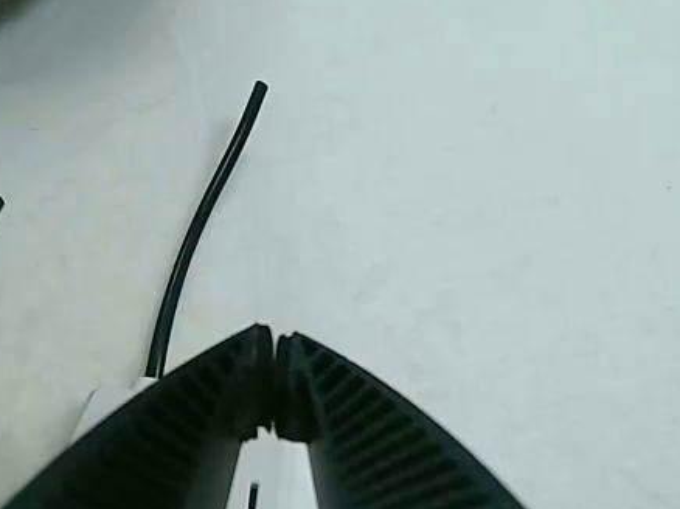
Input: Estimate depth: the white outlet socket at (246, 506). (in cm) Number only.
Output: 17
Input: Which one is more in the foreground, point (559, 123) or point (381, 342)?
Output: point (381, 342)
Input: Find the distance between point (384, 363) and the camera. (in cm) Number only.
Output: 22
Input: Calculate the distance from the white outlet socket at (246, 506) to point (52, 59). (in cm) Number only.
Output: 21
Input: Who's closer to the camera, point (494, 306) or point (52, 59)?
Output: point (494, 306)
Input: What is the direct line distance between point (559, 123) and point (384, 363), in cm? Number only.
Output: 13
